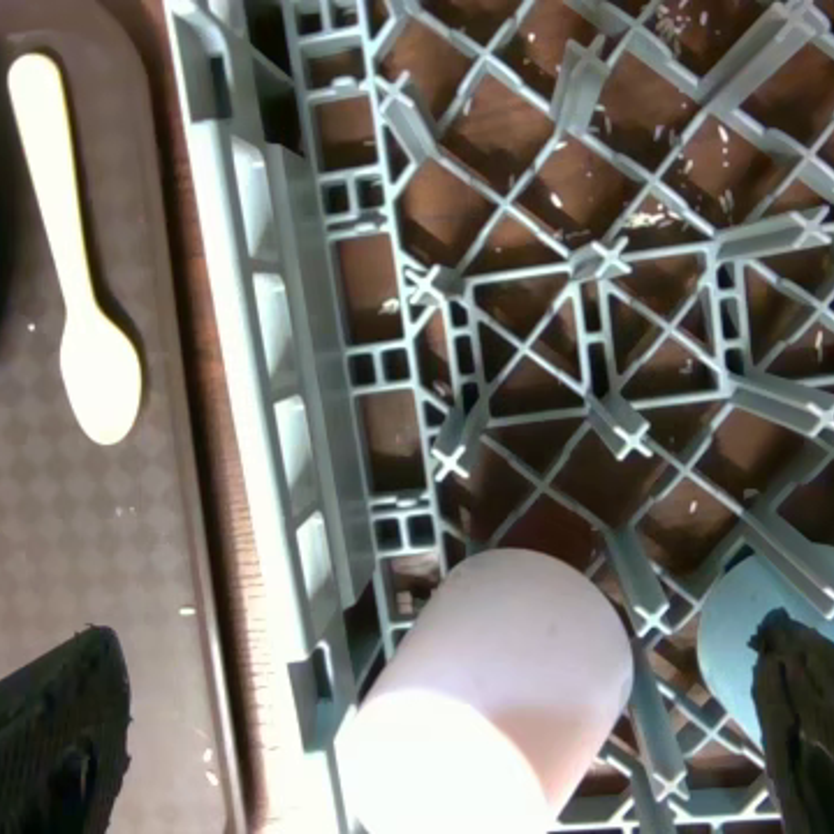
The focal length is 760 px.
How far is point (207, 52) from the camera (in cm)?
21.7
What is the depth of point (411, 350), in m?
0.293
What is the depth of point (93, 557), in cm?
33.7
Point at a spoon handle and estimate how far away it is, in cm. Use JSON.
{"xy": [33, 79], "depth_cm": 30.4}
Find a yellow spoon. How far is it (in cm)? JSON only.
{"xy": [100, 360], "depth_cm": 31.7}
